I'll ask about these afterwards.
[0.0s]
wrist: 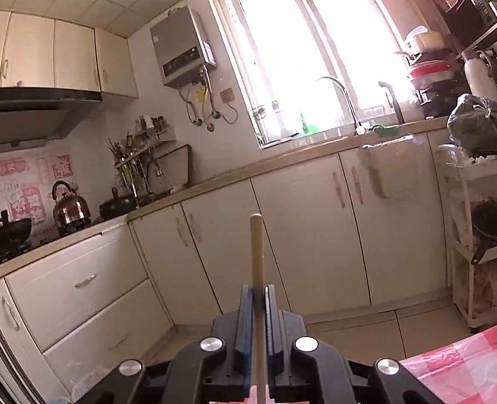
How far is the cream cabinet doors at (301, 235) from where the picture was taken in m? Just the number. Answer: 1.035
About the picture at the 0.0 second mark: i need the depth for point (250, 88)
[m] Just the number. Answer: 1.578
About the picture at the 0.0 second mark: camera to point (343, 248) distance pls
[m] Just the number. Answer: 0.981
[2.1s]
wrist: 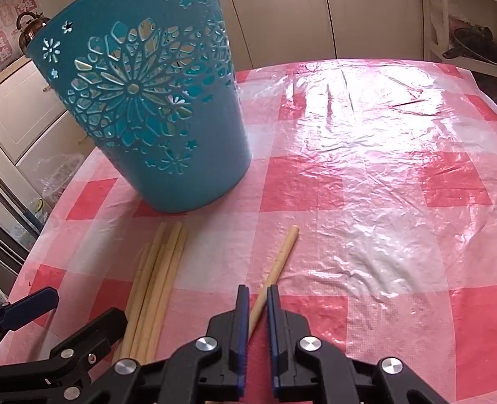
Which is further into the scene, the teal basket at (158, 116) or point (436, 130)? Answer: point (436, 130)
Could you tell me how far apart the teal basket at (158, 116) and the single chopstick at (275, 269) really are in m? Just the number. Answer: 0.104
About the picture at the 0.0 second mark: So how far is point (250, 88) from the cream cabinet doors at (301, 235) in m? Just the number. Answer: 1.052
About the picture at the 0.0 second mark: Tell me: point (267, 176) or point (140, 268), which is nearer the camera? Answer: point (267, 176)
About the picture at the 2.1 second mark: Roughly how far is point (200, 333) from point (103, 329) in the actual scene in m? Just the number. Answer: 0.053
